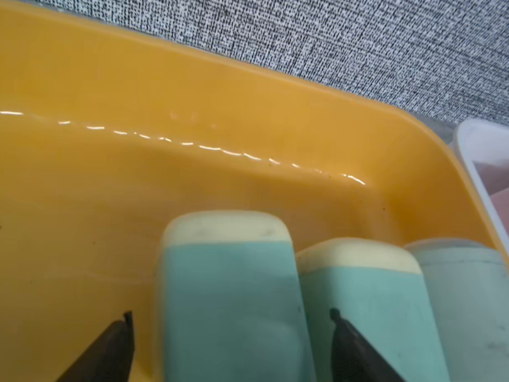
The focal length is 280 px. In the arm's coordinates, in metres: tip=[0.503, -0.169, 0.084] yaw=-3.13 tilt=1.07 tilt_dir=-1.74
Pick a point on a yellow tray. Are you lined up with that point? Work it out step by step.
Yellow tray: pixel (24, 132)
Spot straight below the gripper: (226, 332)
Gap right in the picture ~ -0.116 m
Gap up in the picture ~ 0.110 m
Picture right, in the arm's axes = (cos(yaw), sin(yaw)) = (cos(-3.13), sin(-3.13)) = (-1.000, -0.012)
Picture up, in the arm's axes = (-sin(yaw), cos(yaw)) = (0.012, -1.000)
Move = gap right * picture right + gap up * picture up = -0.116 * (-1.000, -0.012) + 0.110 * (0.012, -1.000) = (0.117, -0.109) m
Goal = tip + move = (0.503, -0.169) + (0.117, -0.109) = (0.620, -0.278) m
Distance to move = sqrt(0.117**2 + (-0.109)**2) = 0.160 m
Lined up (within 0.02 m)? 0.160 >= 0.02, so no
